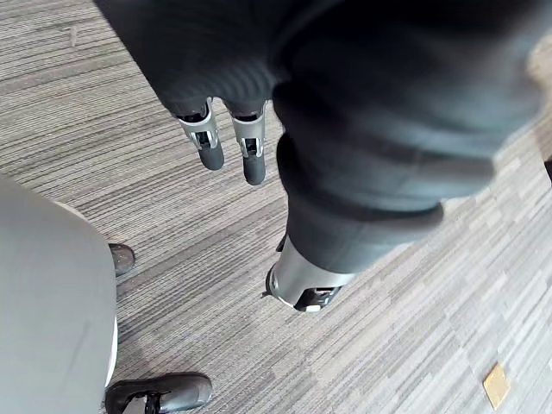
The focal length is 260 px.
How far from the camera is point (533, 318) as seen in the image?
1020mm

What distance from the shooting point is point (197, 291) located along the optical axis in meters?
0.54

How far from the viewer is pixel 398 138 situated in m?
0.06

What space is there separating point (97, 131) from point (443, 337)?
1.05 m

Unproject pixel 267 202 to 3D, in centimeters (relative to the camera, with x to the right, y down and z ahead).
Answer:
(-3.9, -3.5, 62.2)

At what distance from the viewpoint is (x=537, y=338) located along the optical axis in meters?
1.03

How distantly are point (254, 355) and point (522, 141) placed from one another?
1.33 meters

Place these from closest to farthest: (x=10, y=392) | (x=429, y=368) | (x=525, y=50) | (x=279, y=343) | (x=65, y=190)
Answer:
1. (x=525, y=50)
2. (x=10, y=392)
3. (x=65, y=190)
4. (x=279, y=343)
5. (x=429, y=368)

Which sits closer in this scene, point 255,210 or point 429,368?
point 255,210

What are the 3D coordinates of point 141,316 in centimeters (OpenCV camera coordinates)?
(-27.3, 19.0, 50.2)

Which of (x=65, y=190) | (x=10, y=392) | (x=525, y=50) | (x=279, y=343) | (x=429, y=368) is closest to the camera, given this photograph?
(x=525, y=50)

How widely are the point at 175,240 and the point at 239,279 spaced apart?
0.16 metres

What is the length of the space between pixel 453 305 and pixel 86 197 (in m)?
1.02

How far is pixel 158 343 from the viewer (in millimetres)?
509

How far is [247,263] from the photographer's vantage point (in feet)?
1.94

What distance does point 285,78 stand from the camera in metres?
0.07

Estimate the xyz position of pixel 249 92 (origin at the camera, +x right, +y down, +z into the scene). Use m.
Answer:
(-0.012, -0.044, 0.091)

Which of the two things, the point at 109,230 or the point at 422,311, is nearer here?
the point at 109,230

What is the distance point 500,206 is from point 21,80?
55.55 inches

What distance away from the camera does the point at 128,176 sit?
1.683 ft

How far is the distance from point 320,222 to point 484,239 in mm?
1104

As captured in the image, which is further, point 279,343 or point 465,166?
point 279,343

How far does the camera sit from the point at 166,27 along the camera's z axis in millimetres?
67
